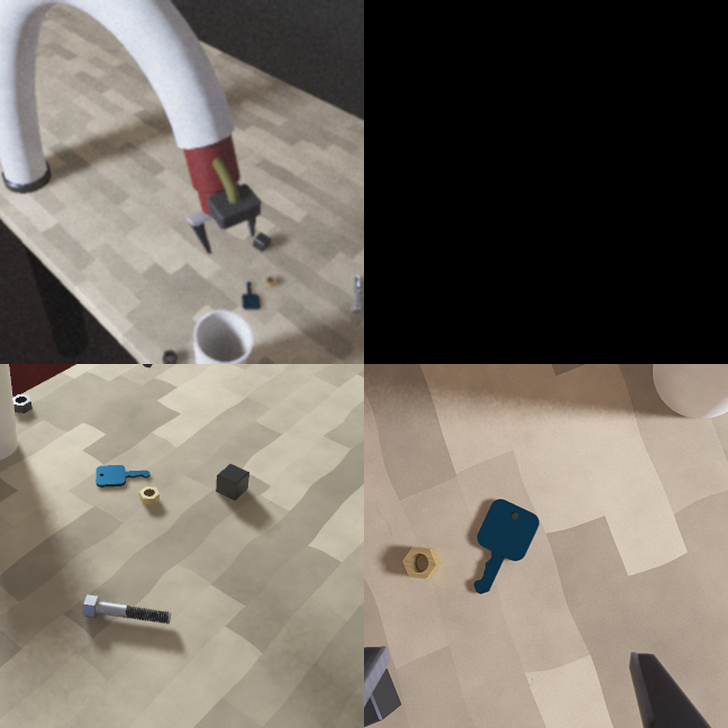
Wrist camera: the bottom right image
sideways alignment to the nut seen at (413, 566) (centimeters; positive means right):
-7
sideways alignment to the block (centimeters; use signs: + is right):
-8
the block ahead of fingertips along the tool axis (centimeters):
7
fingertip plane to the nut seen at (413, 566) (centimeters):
11
